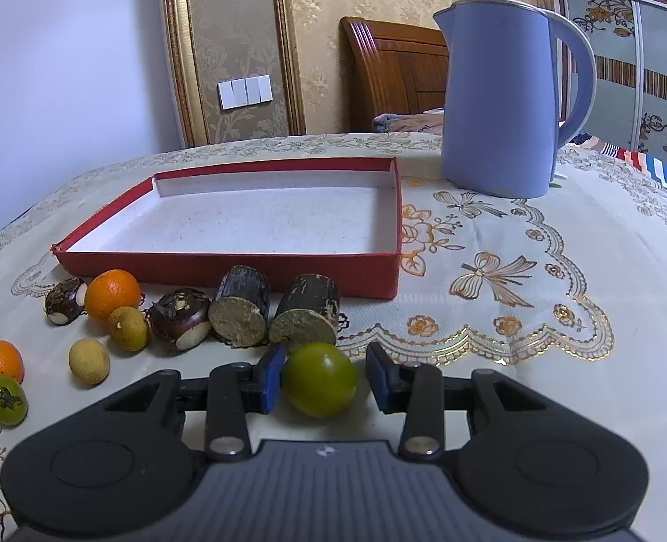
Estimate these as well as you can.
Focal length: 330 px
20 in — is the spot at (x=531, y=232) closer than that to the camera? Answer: yes
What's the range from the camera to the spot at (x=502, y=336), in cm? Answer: 17.0 cm
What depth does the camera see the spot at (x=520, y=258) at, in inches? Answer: 9.0 in
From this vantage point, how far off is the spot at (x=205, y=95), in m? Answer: 0.834 m
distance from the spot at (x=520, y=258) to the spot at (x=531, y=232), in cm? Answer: 5.1 cm
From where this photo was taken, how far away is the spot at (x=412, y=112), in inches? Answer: 46.5 in
